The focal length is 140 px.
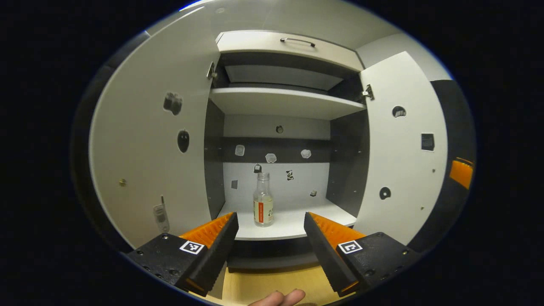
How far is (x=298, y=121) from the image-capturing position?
561 mm

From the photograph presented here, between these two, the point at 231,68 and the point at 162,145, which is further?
the point at 231,68

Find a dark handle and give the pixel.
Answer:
(297, 41)

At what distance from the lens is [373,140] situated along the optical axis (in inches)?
12.33

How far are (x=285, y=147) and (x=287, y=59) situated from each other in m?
0.38

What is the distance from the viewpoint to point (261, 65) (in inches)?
14.62

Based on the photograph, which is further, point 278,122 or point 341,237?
point 278,122

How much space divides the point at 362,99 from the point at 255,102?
0.36 meters

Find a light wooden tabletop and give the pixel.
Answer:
[272, 284]

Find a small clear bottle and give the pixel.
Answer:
[263,200]

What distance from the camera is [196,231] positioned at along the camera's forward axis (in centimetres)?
9.2

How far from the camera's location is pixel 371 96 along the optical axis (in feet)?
0.97

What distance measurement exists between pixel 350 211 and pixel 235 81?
0.77 meters

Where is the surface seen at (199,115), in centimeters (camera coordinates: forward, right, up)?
(23.4, -14.5, 9.0)

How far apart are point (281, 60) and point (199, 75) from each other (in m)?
0.27

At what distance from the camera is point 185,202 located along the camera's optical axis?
17.9 centimetres

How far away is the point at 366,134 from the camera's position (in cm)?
35.1

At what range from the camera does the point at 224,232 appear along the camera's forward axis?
0.10m

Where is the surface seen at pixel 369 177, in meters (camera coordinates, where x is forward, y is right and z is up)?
(0.324, 0.294, -0.077)

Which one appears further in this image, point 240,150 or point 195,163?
point 240,150
